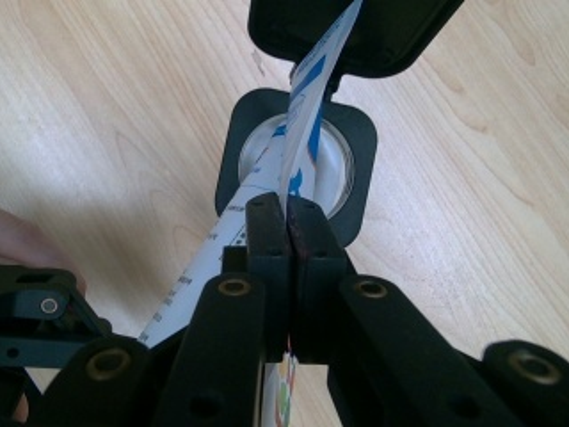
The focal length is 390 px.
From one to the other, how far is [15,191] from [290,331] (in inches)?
9.71

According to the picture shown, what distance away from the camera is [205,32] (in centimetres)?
26.3

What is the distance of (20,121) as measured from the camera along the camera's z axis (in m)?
0.245

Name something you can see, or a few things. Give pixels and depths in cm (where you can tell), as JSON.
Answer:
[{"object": "pouch", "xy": [306, 107]}, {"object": "white round container", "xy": [335, 161], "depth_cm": 19.9}]

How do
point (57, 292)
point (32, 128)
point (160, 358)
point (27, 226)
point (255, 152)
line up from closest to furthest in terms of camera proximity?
point (160, 358) → point (57, 292) → point (27, 226) → point (255, 152) → point (32, 128)

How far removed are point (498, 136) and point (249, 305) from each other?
28.7 centimetres

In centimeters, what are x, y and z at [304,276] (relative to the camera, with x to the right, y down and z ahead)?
(0.4, 1.3, 7.9)

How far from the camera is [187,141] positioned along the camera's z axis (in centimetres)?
26.1

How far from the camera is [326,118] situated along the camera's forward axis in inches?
7.55

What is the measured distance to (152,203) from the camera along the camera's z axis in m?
0.258

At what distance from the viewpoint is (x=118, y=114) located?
0.835 ft

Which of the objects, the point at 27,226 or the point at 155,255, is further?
the point at 155,255

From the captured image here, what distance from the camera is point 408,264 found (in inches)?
11.20

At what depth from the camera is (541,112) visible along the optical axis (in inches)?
11.77

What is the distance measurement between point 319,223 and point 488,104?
0.838 ft

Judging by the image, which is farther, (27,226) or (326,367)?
(326,367)

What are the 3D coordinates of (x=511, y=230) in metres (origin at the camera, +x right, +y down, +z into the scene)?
(0.163, 0.012, 0.296)

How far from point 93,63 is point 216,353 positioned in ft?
0.858
